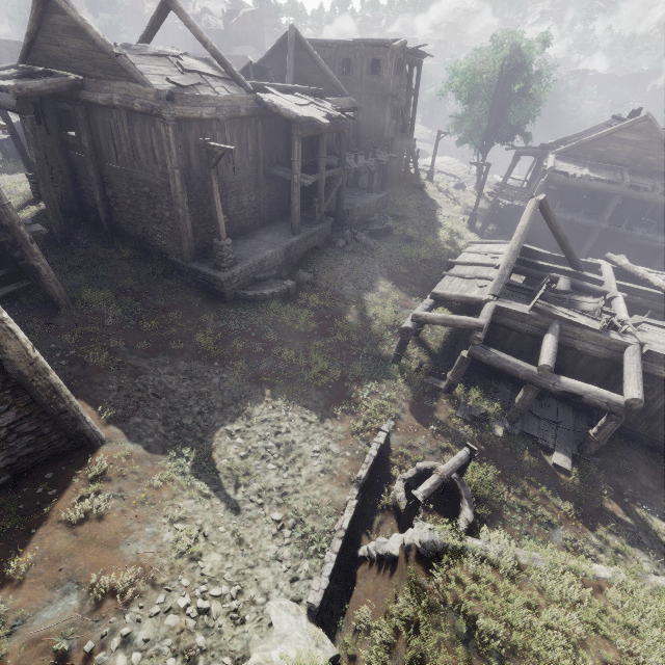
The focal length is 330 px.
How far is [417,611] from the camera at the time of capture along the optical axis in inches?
206

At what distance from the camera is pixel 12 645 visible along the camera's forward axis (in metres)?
4.59

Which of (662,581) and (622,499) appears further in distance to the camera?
(622,499)

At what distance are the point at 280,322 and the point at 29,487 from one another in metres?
9.10

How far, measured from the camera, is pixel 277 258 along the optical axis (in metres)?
16.0

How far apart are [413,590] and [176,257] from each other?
47.3 ft

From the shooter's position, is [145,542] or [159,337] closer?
[145,542]

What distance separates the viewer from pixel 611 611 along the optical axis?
4941mm

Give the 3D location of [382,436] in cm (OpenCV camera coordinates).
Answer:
(149, 308, 982)

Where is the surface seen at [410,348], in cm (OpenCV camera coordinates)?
(343, 70, 1455)

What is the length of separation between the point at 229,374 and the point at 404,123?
27.8 metres

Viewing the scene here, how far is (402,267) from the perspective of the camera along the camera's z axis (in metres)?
20.0

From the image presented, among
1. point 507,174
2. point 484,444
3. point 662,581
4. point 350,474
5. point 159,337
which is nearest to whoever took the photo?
point 662,581

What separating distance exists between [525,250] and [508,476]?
13956mm

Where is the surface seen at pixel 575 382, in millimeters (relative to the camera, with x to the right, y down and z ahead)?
(7479, 1554, 10250)

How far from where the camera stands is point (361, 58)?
24.0 meters

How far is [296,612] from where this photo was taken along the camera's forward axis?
248 inches

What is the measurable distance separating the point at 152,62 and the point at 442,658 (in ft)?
59.0

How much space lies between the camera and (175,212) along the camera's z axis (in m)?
13.3

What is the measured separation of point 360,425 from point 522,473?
5.15 metres

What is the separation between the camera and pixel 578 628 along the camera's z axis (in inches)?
183

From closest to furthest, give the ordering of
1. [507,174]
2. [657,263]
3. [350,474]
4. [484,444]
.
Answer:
[350,474], [484,444], [657,263], [507,174]

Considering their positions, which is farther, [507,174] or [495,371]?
[507,174]
